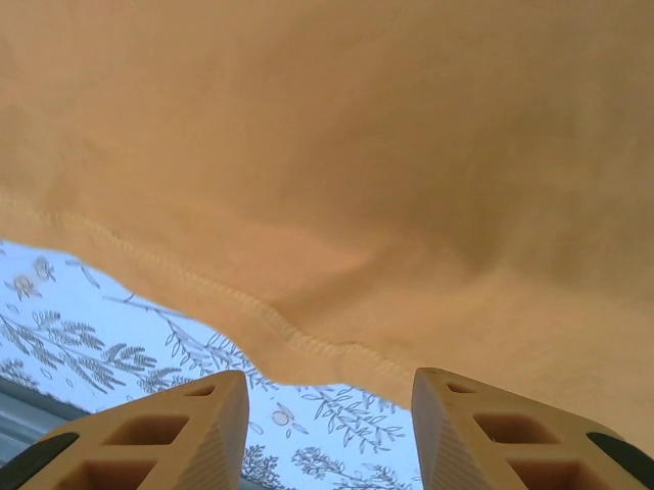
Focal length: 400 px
Q: In which direction and by how much should the end effector translate sideways to align with the stitched hem at pixel (296, 342) in centimetres? Reply in plain English.
A: It comes to 1.3 centimeters to the left.
Q: How far does the hand need to go straight ahead to be even with the stitched hem at pixel (296, 342) in centimetres? Reply in plain English.
A: Close to 5.5 centimeters.
